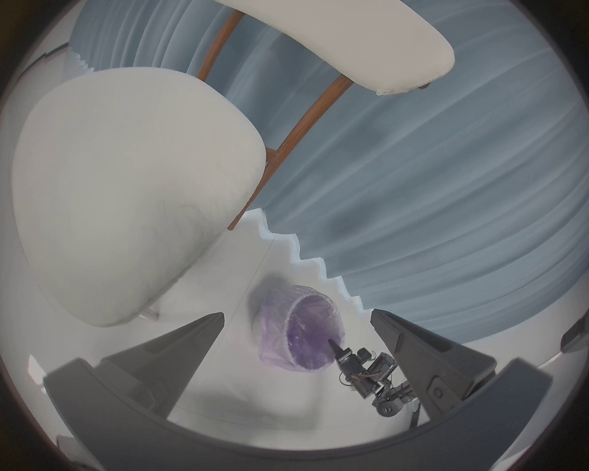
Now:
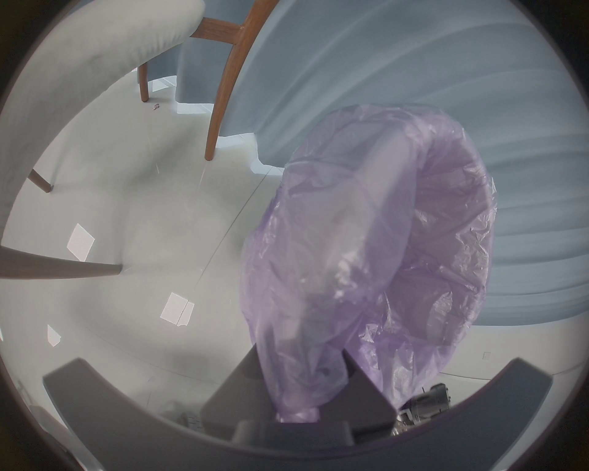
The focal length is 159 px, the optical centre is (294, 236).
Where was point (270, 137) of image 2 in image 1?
[276, 212]
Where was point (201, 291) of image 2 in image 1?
[228, 338]
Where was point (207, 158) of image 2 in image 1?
[229, 229]
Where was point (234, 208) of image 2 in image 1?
[251, 269]
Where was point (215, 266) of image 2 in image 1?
[239, 316]
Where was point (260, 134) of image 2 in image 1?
[267, 209]
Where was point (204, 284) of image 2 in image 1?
[231, 332]
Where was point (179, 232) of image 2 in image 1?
[209, 288]
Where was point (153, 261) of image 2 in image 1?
[187, 312]
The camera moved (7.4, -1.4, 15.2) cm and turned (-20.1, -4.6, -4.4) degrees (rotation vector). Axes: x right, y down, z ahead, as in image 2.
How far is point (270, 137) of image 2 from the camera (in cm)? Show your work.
Match in image 1: (276, 212)
Lens distortion: too large to triangulate
Depth ~ 48.0 cm
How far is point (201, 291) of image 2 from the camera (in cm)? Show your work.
Match in image 1: (228, 338)
Lens distortion: too large to triangulate
Depth ~ 41.8 cm
